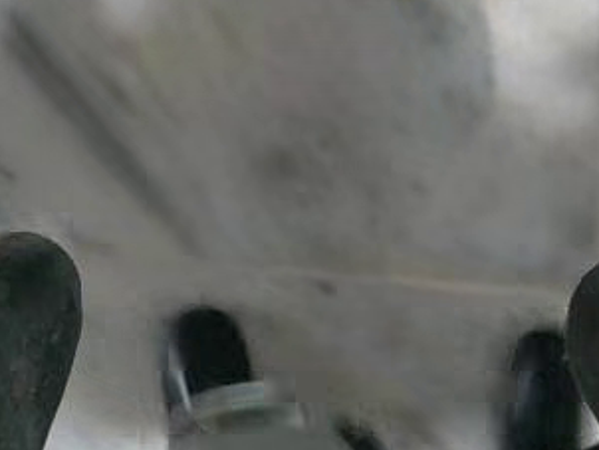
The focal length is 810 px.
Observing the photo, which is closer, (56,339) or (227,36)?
(56,339)

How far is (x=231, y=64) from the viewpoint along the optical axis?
2.122ft

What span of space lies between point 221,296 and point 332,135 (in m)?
0.159

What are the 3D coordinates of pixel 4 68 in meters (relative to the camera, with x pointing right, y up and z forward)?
(-0.228, 0.121, 0.615)

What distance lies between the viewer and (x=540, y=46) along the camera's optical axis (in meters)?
0.704

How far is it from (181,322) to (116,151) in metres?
0.144

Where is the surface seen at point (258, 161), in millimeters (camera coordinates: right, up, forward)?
(-32, 51, 650)

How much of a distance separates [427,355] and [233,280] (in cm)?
17.5

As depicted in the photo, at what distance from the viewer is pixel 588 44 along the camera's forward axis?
2.345 ft

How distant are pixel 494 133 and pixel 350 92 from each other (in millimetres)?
132

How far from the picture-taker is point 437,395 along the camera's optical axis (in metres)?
0.679

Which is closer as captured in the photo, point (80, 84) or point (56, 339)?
point (56, 339)

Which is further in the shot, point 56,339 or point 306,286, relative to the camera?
point 306,286

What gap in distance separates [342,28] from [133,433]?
0.366m

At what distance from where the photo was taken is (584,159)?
712 mm

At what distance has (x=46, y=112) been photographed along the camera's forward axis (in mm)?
620

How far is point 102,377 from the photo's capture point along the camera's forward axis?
2.047 ft

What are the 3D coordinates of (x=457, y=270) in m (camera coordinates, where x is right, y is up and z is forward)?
(0.133, -0.038, 0.684)

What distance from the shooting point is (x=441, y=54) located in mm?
684

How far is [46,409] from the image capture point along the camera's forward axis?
0.293ft

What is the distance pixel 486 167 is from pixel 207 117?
24.1 cm
